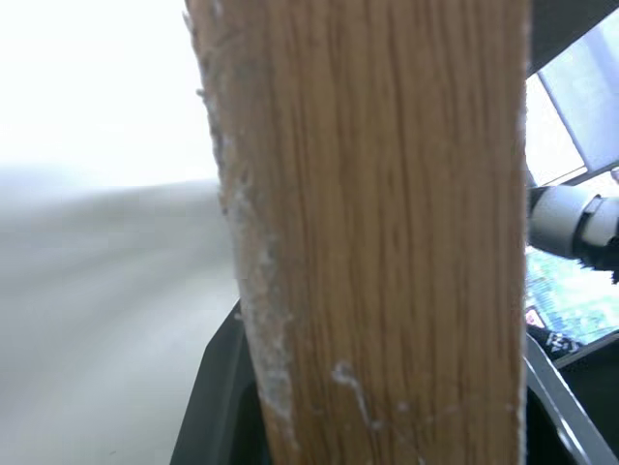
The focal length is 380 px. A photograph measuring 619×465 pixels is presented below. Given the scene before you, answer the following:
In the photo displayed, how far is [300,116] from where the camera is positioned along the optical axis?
5.0 centimetres

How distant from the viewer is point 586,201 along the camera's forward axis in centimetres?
31.5

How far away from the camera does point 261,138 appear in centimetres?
5.2

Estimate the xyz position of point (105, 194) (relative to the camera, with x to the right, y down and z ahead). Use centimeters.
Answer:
(-9.3, -1.8, 17.2)

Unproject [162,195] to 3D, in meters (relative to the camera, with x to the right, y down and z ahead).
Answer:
(-0.077, -0.020, 0.198)

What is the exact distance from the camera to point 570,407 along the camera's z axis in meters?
0.07

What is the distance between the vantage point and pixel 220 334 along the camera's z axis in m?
0.07

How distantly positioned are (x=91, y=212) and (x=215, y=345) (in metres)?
0.12

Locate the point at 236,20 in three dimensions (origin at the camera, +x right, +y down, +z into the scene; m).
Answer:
(-0.009, -0.027, 0.048)

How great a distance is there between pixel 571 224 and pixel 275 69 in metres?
0.35

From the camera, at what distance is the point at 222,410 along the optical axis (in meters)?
0.06

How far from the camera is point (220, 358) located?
6.8 centimetres

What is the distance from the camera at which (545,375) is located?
0.225 ft

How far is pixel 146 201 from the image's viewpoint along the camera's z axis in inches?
7.43
